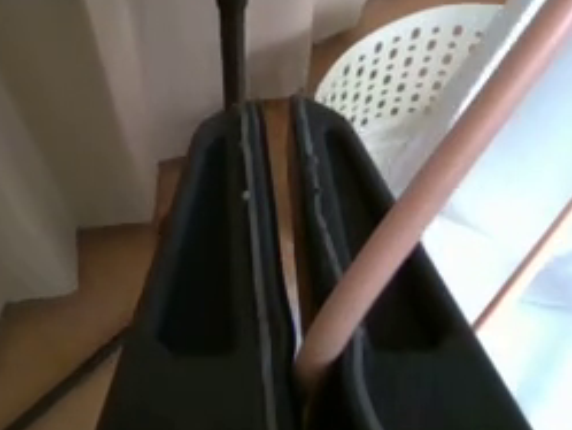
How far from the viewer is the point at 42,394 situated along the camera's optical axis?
1191 millimetres

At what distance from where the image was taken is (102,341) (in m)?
1.246

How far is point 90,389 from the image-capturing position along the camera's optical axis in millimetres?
1193

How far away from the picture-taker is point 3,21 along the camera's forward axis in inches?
33.08

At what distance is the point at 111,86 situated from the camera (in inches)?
39.54

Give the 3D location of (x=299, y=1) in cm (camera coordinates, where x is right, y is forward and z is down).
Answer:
(2.1, 117.9, -34.3)

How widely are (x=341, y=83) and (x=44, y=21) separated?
505mm

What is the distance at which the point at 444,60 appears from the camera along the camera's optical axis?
1296mm

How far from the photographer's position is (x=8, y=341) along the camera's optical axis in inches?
48.60

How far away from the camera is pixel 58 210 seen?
119.8 cm

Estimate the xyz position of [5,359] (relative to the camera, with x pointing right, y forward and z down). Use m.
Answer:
(-0.465, 1.218, 0.239)

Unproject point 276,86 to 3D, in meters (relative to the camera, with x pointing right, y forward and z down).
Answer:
(-0.019, 1.382, -0.241)

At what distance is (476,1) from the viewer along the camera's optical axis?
1.623 meters
